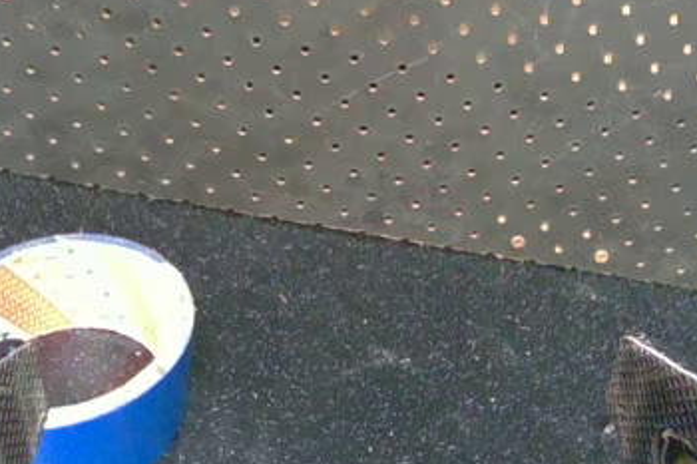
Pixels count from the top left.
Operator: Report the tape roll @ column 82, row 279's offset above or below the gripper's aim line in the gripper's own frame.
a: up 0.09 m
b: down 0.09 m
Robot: b
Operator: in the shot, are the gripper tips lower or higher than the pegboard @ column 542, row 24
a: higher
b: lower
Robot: b
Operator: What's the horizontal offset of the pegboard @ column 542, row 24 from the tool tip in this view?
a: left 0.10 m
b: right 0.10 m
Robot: b
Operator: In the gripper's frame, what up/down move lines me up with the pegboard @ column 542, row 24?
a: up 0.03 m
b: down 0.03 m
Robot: b
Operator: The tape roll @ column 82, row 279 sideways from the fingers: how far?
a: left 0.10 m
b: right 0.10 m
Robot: a
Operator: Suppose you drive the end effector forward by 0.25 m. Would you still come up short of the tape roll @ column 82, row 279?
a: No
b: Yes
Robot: a
